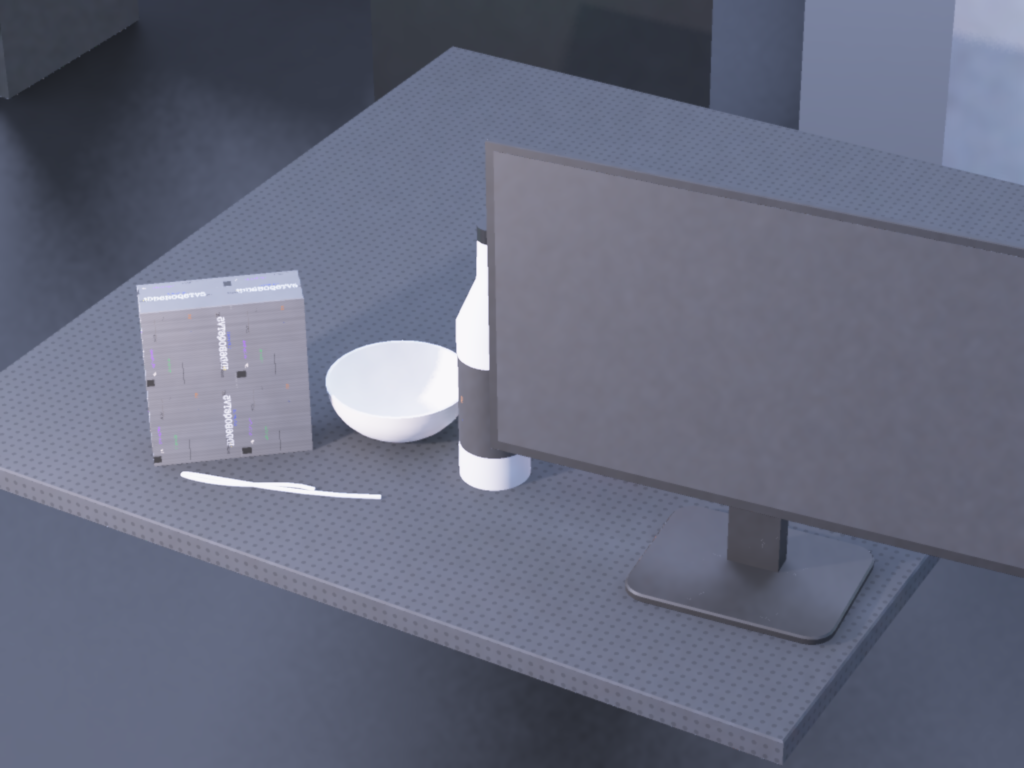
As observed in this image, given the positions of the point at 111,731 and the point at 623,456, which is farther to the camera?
the point at 111,731

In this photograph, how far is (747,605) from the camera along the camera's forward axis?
272.0 cm

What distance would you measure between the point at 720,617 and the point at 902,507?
212 millimetres

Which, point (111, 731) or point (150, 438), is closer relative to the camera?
point (150, 438)

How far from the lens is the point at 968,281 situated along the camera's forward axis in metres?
2.49

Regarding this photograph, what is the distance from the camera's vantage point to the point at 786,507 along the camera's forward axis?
2.71 metres

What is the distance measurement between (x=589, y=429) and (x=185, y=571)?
1.34 m

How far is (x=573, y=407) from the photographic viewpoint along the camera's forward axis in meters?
2.76

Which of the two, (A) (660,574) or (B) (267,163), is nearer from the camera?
(A) (660,574)

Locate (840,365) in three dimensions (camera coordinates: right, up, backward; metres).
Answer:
(0.311, 0.017, -2.598)

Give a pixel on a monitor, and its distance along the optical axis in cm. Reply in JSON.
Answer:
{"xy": [758, 378], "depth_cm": 264.6}

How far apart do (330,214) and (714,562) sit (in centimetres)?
87.4

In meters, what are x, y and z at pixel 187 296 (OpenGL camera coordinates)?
(-0.340, 0.092, -2.883)

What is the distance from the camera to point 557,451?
2796 mm

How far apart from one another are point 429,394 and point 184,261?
0.45 m

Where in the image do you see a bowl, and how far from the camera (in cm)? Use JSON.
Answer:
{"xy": [395, 390], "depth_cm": 306.1}

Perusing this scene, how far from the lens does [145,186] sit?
4970 mm

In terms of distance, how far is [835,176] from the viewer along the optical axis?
11.501 feet

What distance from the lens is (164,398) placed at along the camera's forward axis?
9.561 ft
